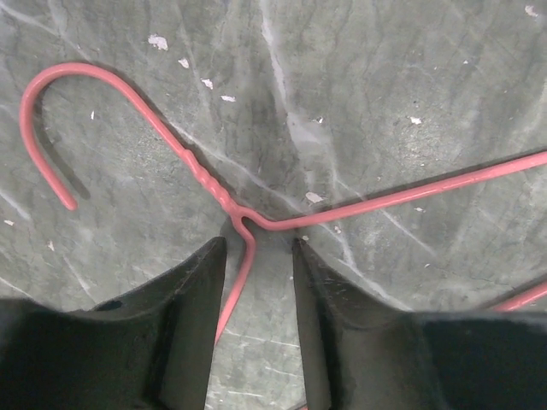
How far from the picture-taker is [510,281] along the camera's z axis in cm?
15.5

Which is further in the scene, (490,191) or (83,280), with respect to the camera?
(83,280)

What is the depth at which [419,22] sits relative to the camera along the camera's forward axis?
0.11m

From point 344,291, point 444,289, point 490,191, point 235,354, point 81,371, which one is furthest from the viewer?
point 235,354

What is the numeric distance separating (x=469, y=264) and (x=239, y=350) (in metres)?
0.12

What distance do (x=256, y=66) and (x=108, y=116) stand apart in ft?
0.20

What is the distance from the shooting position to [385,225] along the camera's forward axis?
5.71 inches

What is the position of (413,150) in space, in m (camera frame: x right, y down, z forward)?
(0.055, -0.022, 0.130)

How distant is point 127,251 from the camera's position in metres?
0.16

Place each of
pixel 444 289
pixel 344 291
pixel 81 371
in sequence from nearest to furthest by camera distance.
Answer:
pixel 81 371, pixel 344 291, pixel 444 289

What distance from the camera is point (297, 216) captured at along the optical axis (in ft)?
0.48

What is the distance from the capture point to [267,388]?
19.6 centimetres

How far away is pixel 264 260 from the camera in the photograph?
15.6 centimetres

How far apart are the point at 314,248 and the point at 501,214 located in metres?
0.08

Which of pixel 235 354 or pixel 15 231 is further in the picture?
pixel 235 354

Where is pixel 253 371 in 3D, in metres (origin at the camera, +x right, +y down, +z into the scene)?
(-0.011, 0.094, 0.190)

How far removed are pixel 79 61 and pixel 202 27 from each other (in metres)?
0.05

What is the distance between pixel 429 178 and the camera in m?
0.14

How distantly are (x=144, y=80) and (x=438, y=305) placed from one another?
0.17m

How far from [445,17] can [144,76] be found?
0.11m

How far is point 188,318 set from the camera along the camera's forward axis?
8.7cm

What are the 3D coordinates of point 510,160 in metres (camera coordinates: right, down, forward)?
(0.093, -0.018, 0.130)

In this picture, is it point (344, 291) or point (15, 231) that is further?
point (15, 231)
